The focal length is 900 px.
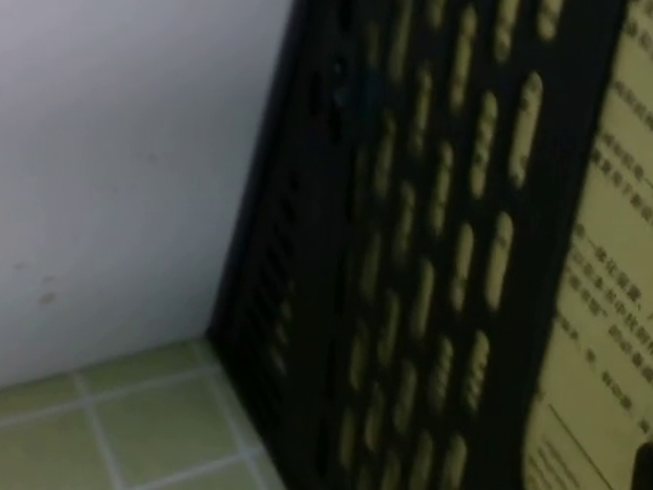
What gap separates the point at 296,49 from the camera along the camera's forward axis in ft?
0.964

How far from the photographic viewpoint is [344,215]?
0.950ft

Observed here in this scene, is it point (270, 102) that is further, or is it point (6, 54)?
point (270, 102)

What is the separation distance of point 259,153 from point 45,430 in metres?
0.149

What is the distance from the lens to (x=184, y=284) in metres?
0.395

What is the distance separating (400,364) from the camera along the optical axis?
0.278m

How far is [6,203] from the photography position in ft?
1.033

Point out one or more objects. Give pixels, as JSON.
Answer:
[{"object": "perforated wall", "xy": [427, 286]}]

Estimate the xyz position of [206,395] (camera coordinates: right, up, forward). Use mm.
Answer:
(-54, -68, 405)

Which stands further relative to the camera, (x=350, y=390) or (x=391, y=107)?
(x=350, y=390)

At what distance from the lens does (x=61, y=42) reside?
0.282 meters

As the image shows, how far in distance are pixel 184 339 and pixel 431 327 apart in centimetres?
19.2

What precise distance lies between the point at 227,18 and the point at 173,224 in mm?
93

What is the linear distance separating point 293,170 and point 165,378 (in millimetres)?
143

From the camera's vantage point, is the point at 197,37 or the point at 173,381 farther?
the point at 173,381

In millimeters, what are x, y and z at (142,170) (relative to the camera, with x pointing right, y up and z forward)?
(-68, 27, 336)

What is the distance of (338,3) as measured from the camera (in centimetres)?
27.0

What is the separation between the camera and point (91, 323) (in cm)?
38.2
